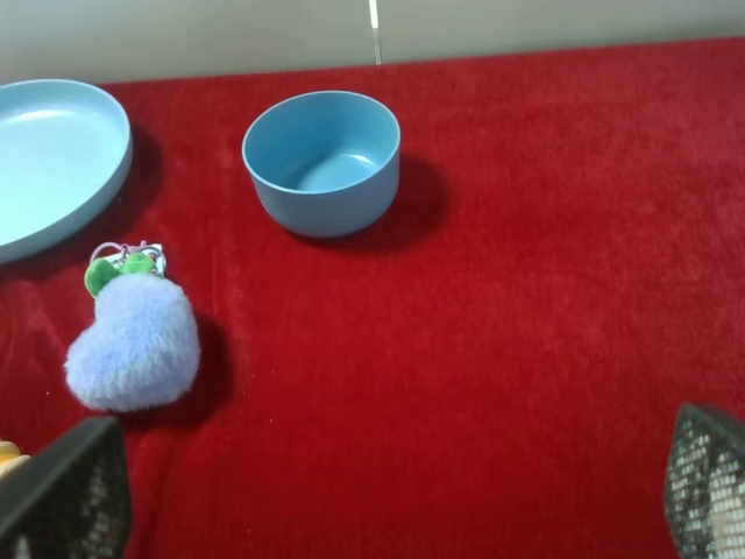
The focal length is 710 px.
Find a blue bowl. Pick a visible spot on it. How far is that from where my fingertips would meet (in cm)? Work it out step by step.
Where the fingertips would meet: pixel (389, 457), depth ≈ 12.0 cm
Blue bowl: pixel (321, 150), depth ≈ 57.3 cm
Forward = object depth - fingertip depth = 57.3 - 12.0 = 45.3 cm
Right of the fingertips ≈ -4.6 cm
Down from the fingertips ≈ -13.5 cm
Straight-line distance = √(forward² + right² + down²) = √(45.3² + (-4.6)² + (-13.5)²) = 47.5 cm
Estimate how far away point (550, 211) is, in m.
0.527
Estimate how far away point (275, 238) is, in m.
0.528
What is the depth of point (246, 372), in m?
0.450
